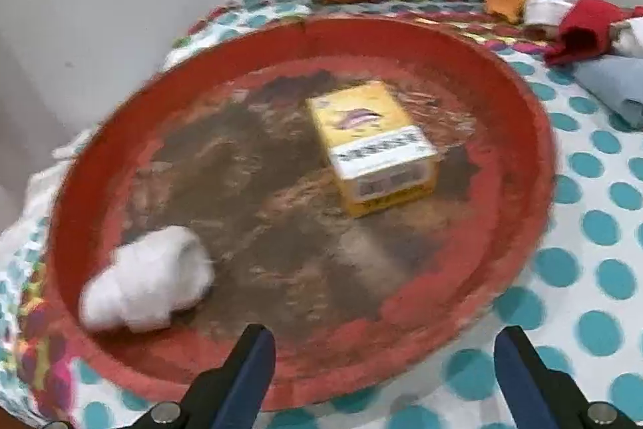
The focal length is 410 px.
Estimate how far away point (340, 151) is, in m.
0.218
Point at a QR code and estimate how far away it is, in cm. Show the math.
Position in the image: (414, 173)
Edges: (358, 192), (423, 172)
Apparent size = sqrt((423 - 358)^2 + (192 - 172)^2) = 68 px
Physical size: about 3.6 cm
Depth = focal length * physical size / apparent size = 410 * 3.6 / 68 = 21.7 cm
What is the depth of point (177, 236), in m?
0.189
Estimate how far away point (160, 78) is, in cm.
30.3
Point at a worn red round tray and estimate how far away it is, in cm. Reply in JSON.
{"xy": [214, 149], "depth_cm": 28.2}
